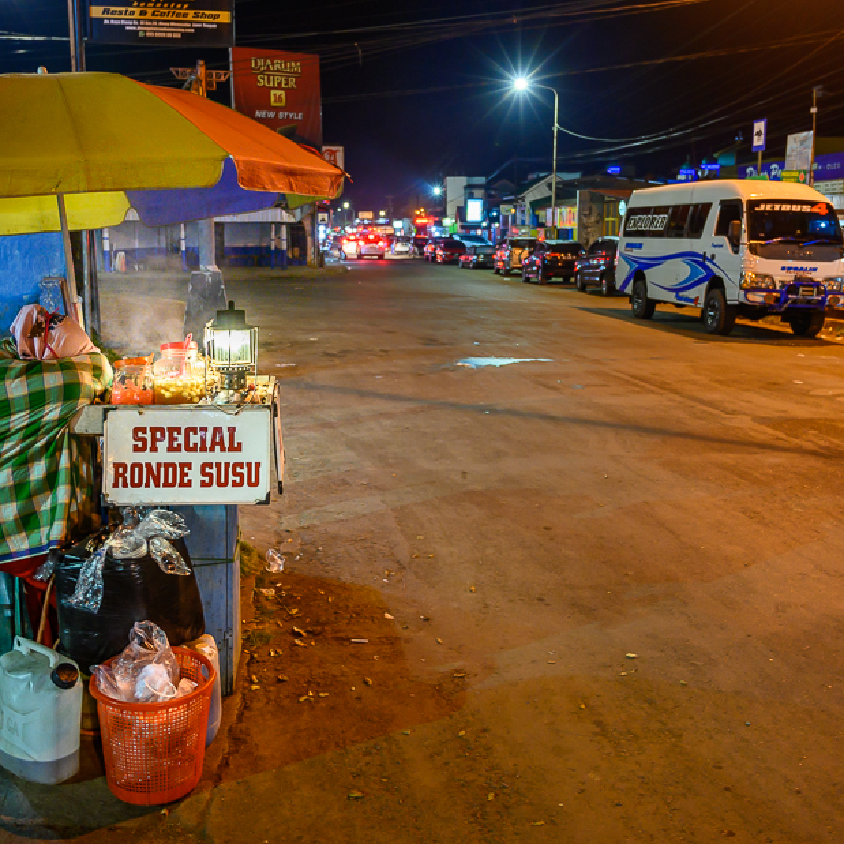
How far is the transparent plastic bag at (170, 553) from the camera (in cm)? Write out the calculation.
Opposite edges: (153, 537), (180, 575)
True size ≈ 19.2 cm
Size in pixels = √((180 - 153)² + (575 - 537)²) = 47 px
Focal length ≈ 920 px
Depth = focal length · true size / size in pixels = 920 · 19.2 / 47 = 375.8 cm
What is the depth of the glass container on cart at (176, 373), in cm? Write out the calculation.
Opposite edges: (188, 334), (188, 403)
True size ≈ 32.0 cm
Size in pixels = 403 - 334 = 69 px
Depth = focal length · true size / size in pixels = 920 · 32.0 / 69 = 426.7 cm
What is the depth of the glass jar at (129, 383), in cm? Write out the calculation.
Opposite edges: (132, 357), (132, 404)
True size ≈ 21.7 cm
Size in pixels = 404 - 357 = 47 px
Depth = focal length · true size / size in pixels = 920 · 21.7 / 47 = 424.8 cm
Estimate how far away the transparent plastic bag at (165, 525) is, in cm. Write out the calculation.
Opposite edges: (135, 529), (189, 529)
True size ≈ 22.4 cm
Size in pixels = 189 - 135 = 54 px
Depth = focal length · true size / size in pixels = 920 · 22.4 / 54 = 381.6 cm
